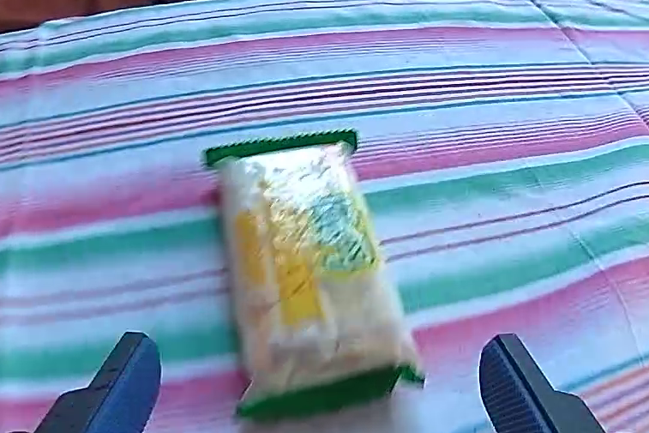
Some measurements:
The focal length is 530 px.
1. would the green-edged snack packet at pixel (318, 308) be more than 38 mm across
Yes.
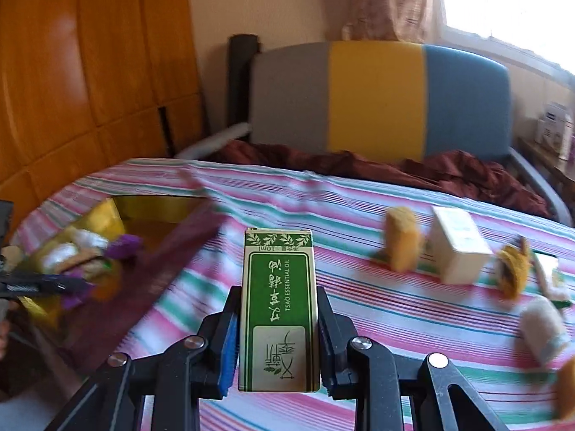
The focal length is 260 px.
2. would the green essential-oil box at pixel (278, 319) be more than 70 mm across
No.
